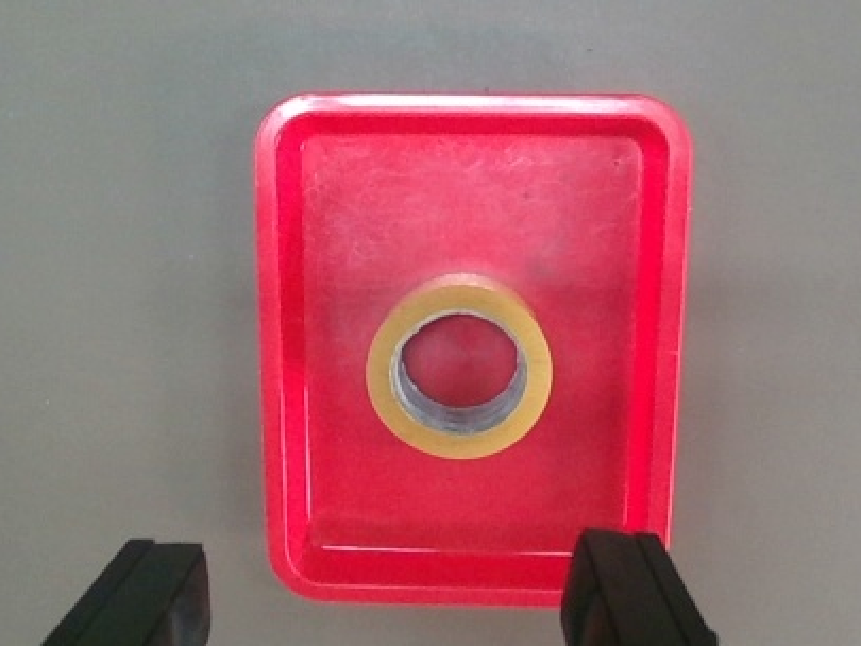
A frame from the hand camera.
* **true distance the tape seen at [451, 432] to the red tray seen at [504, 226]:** 136 mm
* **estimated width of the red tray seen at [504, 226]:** 263 mm
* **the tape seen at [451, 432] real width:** 112 mm
